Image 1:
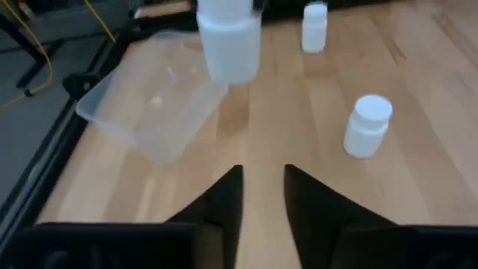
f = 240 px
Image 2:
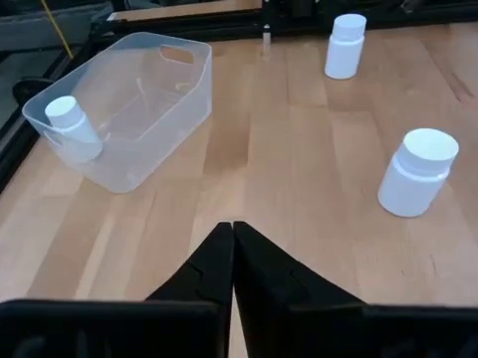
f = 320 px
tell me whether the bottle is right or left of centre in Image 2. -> Right.
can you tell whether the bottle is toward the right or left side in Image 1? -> Right.
